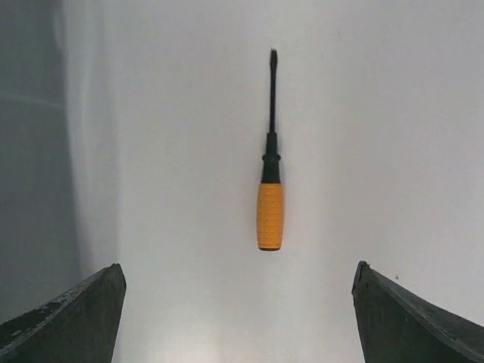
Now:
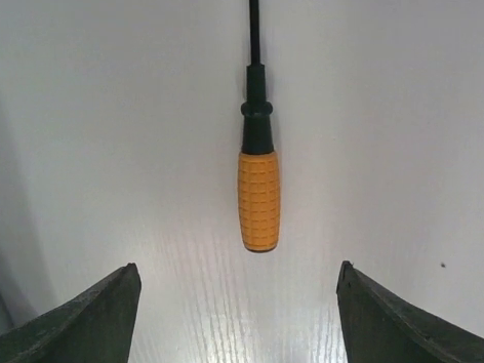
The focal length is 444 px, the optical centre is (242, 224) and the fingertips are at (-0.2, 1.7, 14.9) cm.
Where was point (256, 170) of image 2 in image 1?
[269, 193]
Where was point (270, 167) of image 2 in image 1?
[278, 192]
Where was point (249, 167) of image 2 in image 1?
[265, 191]
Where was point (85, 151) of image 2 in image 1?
[161, 179]
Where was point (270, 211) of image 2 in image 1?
[277, 220]
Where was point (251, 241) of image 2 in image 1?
[263, 241]
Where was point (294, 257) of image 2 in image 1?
[291, 261]
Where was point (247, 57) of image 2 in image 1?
[267, 128]
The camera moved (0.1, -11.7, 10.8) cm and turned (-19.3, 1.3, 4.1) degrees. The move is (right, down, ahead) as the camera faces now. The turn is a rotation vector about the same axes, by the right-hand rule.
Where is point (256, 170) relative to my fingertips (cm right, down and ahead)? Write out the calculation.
Same point in image 1: (269, 193)
Lens distortion: small
Corrected for the turn = (269, 193) rotated by (19.3, -1.3, -4.1) degrees = (253, 31)
Shift in y = 31 − 170 = -139 px
Pixels from centre = 31 − 224 = -193 px
Depth = (focal length × move down − pixels from centre × move ahead) ÷ shift = (444 × (-11.7) − (-193) × 10.8) ÷ (-139) = (-5194.8 − (-2084.4)) ÷ (-139) = -3110.4 ÷ (-139) = 22.4 cm
Right of the camera = (x − centre x) × depth ÷ focal length = (256 − 242) × 22.4 ÷ 444 = 0.7 cm
Down from the camera = (y − centre y) × depth ÷ focal length = (170 − 224) × 22.4 ÷ 444 = -2.7 cm
Offset = (right, down, depth) − fingertips = (0.7, -2.7, 22.4) − (-0.2, 1.7, 14.9) = (0.9, -4.4, 7.5) cm
Between the fingers? no
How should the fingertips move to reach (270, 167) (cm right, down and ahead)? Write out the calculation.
Same point in image 1: (278, 192)
Lens distortion: small
Corrected for the turn = (278, 192) rotated by (19.3, -1.3, -4.1) degrees = (262, 30)
Shift in y = 30 − 167 = -137 px
Pixels from centre = 30 − 224 = -194 px
Depth = (focal length × move down − pixels from centre × move ahead) ÷ shift = (444 × (-11.7) − (-194) × 10.8) ÷ (-137) = (-5194.8 − (-2095.2)) ÷ (-137) = -3099.6 ÷ (-137) = 22.6 cm
Right of the camera = (x − centre x) × depth ÷ focal length = (270 − 242) × 22.6 ÷ 444 = 1.4 cm
Down from the camera = (y − centre y) × depth ÷ focal length = (167 − 224) × 22.6 ÷ 444 = -2.9 cm
Offset = (right, down, depth) − fingertips = (1.4, -2.9, 22.6) − (-0.2, 1.7, 14.9) = (1.6, -4.6, 7.7) cm
Between the fingers? no
